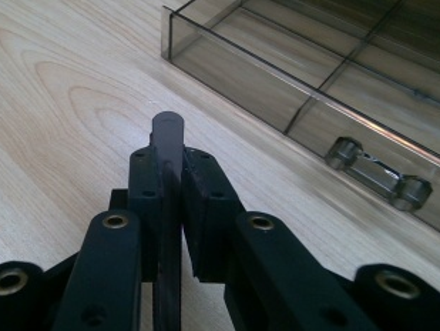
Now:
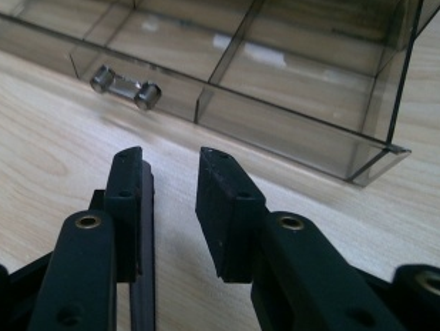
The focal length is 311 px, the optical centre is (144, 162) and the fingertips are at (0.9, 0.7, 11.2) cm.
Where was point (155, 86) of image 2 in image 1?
[425, 184]
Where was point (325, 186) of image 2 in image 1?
out of view
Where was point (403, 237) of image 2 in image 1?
out of view
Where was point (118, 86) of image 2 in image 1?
[363, 167]
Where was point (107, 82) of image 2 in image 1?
[352, 158]
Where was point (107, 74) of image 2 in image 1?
[353, 150]
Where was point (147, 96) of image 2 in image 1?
[417, 197]
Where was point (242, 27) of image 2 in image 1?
out of view
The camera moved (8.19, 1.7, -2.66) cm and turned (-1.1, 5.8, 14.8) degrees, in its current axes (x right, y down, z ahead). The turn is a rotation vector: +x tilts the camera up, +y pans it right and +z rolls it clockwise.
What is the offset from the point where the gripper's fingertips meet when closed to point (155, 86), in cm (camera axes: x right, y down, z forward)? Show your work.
Same point in image 1: (425, 184)
Lens distortion: small
Corrected for the turn = (425, 184) rotated by (1.1, -5.8, -14.8) degrees = (369, 114)
Shift in x = 369 - 155 = 214 px
Pixels from centre = 369 - 144 = 225 px
Depth = (focal length · move right - pixels from centre · move ahead) / shift = (311 · 8.19 - 225 · (-2.66)) / 214 = (2547.09 - (-598.5)) / 214 = 3145.59 / 214 = 14.7 cm
Right of the camera = (x - centre x) · depth / focal length = (155 - 144) · 14.7 / 311 = 0.5 cm
Down from the camera = (y - centre y) · depth / focal length = (86 - 162) · 14.7 / 311 = -3.6 cm
From the fingertips = (right, down, depth) - fingertips = (0.5, -3.6, 14.7) - (0.9, 0.7, 11.2) = (-0.4, -4.3, 3.5) cm
If I closed now, would that point be between the fingertips? no
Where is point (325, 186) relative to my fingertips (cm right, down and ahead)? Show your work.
Same point in image 1: out of view, so can't triangulate
Estimated depth ≈ 13.4 cm
Right of the camera = (x - centre x) · depth / focal length = (325 - 144) · 13.4 / 311 = 7.8 cm
Down from the camera = (y - centre y) · depth / focal length = (186 - 162) · 13.4 / 311 = 1.0 cm
From the fingertips = (right, down, depth) - fingertips = (7.8, 1.0, 13.4) - (0.9, 0.7, 11.2) = (6.9, 0.3, 2.2) cm
If I closed now, would that point be between the fingertips? no
